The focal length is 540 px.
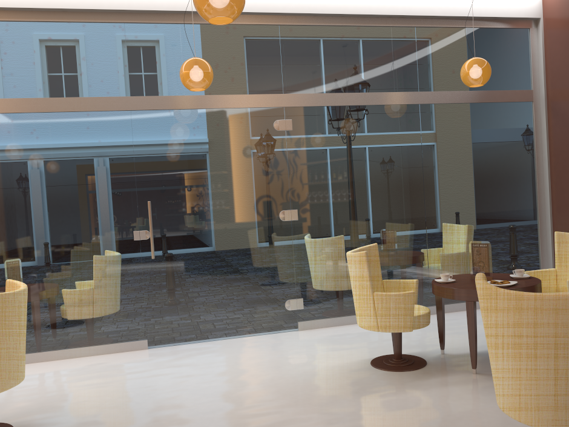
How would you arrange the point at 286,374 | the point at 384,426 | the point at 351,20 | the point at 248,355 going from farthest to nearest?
the point at 351,20 → the point at 248,355 → the point at 286,374 → the point at 384,426

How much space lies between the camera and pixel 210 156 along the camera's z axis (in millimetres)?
5769

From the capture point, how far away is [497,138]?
21.6ft

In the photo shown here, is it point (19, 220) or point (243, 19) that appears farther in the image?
point (243, 19)

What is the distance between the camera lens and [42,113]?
17.7 ft

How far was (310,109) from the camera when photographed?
6.02 meters

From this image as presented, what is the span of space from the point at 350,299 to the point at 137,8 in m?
3.87

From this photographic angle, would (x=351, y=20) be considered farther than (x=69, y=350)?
Yes

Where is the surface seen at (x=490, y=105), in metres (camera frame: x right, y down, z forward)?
(2.51, -1.32, 6.55)

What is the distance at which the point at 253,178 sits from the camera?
19.3 ft

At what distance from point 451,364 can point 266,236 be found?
2373 millimetres

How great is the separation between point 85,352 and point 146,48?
3.20 m

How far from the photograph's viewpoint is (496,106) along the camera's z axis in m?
6.56

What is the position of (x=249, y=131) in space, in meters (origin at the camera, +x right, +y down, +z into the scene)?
(-0.38, -0.89, 5.87)

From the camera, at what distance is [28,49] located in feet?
17.6

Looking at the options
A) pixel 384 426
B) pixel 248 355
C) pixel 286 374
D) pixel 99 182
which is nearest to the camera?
pixel 384 426

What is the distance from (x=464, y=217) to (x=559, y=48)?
227 cm

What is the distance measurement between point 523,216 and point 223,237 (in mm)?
3740

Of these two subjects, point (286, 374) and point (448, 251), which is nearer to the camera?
point (286, 374)

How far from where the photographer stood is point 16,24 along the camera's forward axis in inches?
210

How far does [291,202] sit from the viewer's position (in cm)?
598

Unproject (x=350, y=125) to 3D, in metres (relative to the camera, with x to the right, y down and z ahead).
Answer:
(0.75, -1.00, 6.13)

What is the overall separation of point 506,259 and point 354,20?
341 cm
